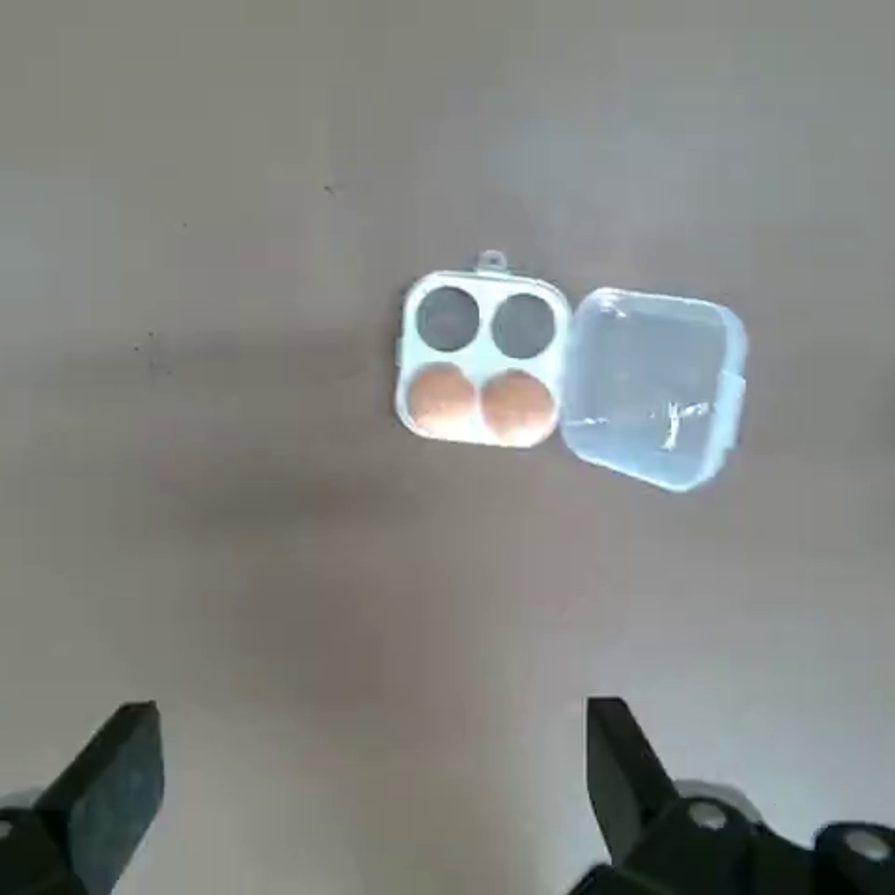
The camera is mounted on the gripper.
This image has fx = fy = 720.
How far do the arm's fingertips sit from the tan egg @ <519, 405>?
a) 0.747 m b) 0.305 m c) 0.477 m d) 1.169 m
Answer: b
